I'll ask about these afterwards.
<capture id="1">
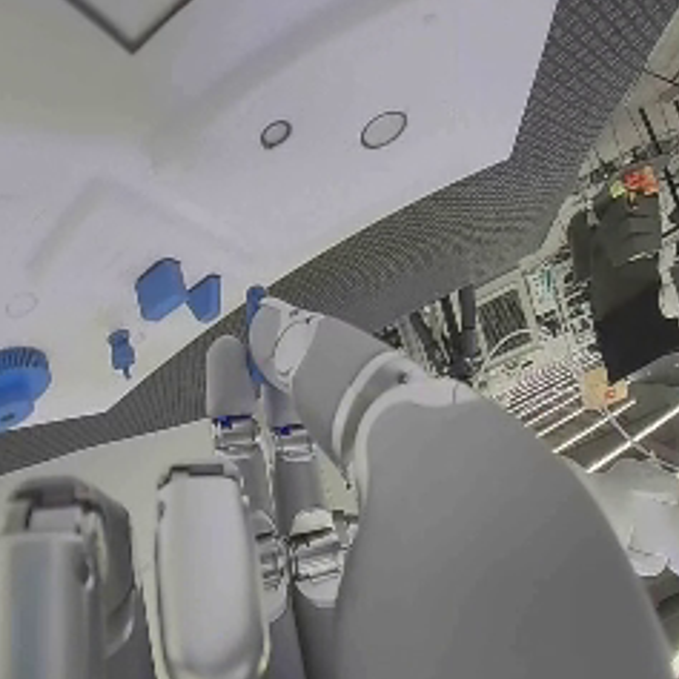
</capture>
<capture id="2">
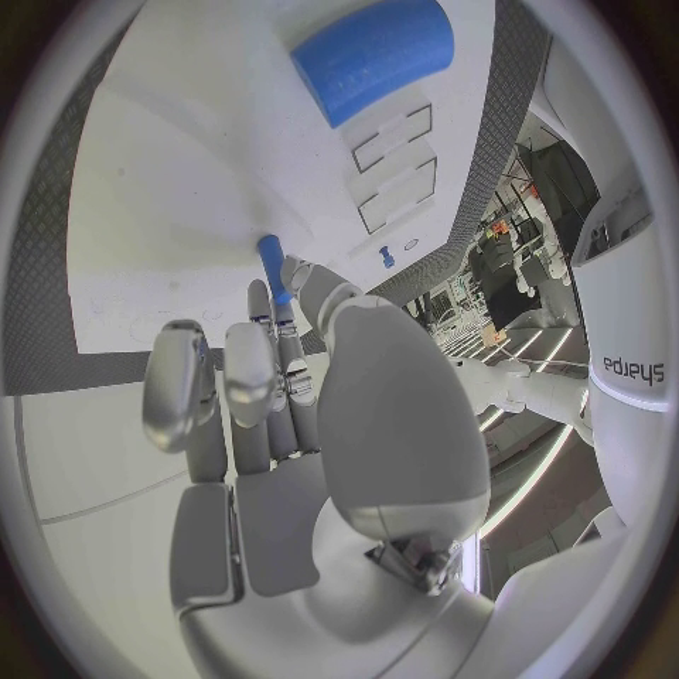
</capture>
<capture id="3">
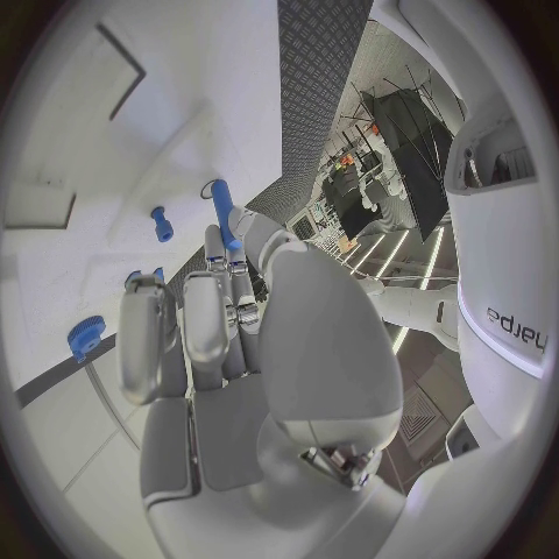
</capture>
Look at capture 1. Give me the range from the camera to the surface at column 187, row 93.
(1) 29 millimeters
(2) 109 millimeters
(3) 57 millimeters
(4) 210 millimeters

2

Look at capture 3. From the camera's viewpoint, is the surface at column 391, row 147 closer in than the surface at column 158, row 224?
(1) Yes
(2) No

2

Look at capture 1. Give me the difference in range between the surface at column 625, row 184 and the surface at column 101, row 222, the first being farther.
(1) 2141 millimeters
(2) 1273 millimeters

2

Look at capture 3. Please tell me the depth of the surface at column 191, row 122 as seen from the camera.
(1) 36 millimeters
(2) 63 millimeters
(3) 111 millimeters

2

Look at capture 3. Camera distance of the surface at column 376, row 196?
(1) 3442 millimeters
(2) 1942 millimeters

2

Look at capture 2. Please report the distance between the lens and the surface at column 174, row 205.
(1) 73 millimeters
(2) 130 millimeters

1

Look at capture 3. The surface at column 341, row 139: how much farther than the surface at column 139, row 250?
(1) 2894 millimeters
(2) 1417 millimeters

2

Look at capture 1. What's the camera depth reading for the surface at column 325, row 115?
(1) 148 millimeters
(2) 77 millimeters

1

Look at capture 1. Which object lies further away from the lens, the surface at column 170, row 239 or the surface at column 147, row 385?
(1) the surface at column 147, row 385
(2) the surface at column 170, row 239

1

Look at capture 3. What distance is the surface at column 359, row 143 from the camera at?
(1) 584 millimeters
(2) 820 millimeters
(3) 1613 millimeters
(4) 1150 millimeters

3

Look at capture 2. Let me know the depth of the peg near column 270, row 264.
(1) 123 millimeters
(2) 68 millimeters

1

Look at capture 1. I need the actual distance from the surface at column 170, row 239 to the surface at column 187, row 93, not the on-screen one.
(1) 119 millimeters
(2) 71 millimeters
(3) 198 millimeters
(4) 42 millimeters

2

